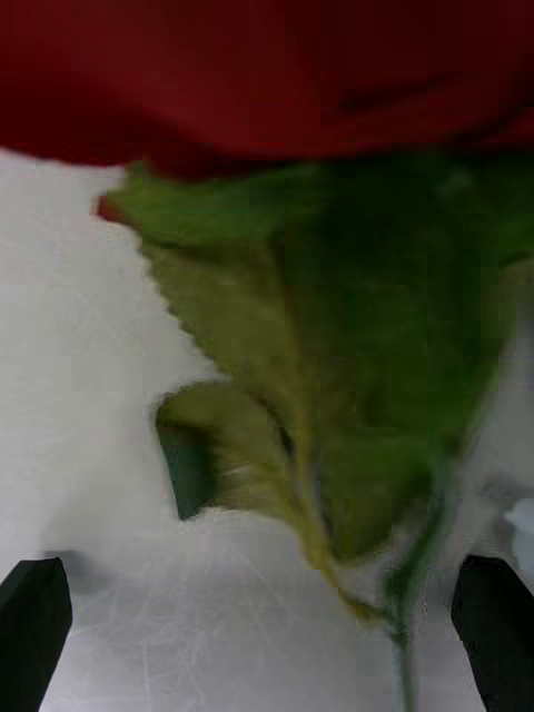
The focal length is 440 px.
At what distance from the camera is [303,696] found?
12.0cm

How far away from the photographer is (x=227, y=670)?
0.118 metres

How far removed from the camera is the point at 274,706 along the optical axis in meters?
0.121

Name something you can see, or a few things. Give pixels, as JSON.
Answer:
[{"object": "red flower", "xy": [268, 67]}]

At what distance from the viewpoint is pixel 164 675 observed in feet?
0.392

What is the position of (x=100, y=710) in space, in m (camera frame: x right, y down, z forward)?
(-0.047, 0.102, 0.124)

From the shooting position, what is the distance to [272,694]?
0.394ft

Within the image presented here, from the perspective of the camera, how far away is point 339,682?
0.383ft

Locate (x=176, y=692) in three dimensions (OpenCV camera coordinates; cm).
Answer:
(-2.5, 9.5, 12.1)

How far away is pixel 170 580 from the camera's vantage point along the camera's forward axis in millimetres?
110

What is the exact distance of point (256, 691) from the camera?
0.393ft
